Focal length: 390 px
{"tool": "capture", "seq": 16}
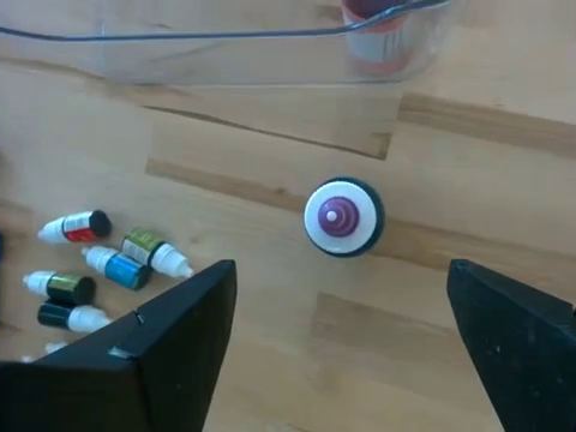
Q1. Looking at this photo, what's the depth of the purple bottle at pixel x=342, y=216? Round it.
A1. 6 inches

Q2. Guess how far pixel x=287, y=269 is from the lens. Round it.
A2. 10 inches

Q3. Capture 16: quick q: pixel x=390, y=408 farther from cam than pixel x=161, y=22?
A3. nope

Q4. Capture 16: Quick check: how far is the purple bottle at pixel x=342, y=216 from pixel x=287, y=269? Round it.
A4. 5 inches

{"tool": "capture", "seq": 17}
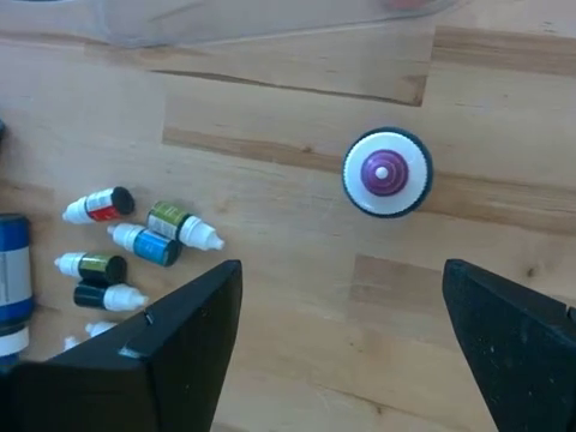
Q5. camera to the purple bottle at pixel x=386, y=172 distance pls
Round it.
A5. 5 inches

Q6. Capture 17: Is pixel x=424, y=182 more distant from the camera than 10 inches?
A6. nope

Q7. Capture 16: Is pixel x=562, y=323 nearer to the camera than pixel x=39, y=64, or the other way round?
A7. pixel x=562, y=323

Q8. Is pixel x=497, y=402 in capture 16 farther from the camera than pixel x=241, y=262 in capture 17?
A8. nope

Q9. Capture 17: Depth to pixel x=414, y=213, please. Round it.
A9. 9 inches

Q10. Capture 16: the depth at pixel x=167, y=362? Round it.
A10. 3 inches

